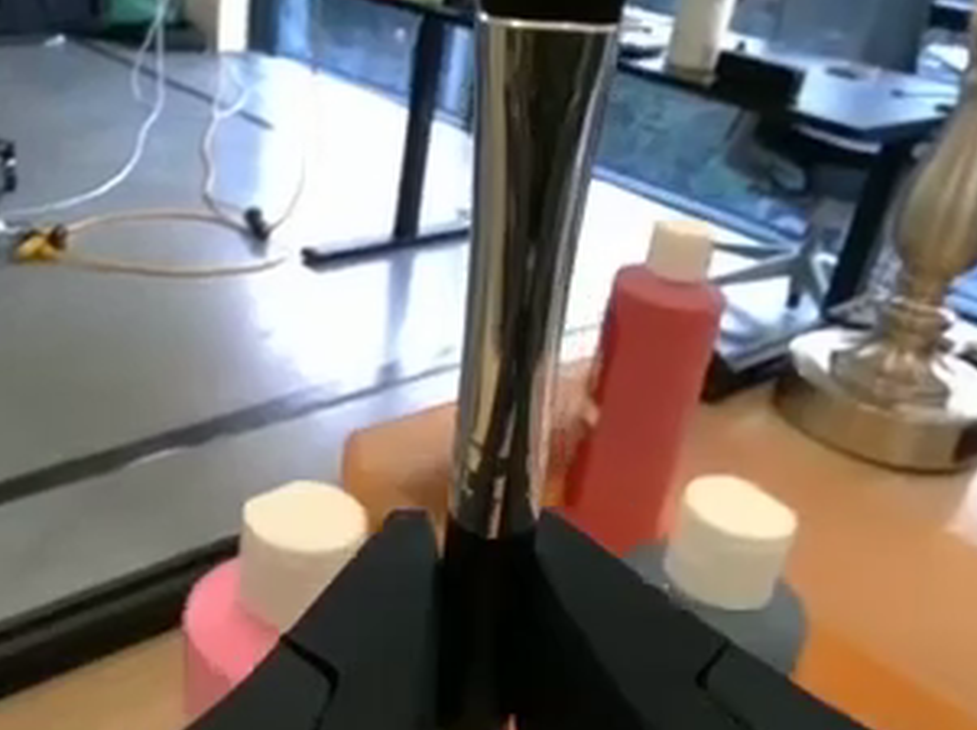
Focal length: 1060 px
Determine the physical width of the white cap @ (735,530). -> 26 millimetres
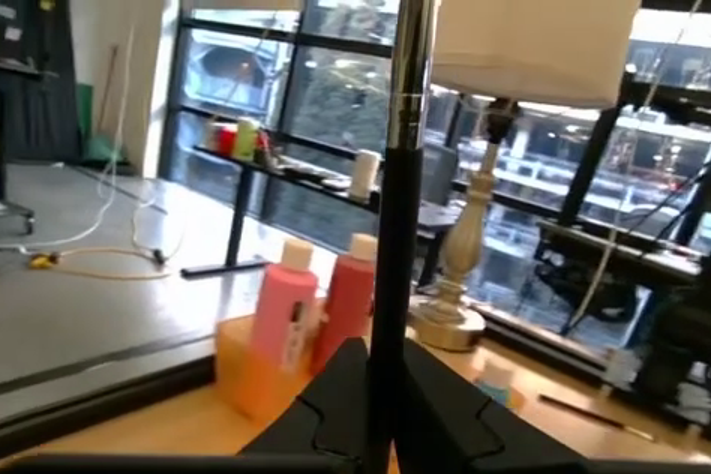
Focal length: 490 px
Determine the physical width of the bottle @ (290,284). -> 45 millimetres
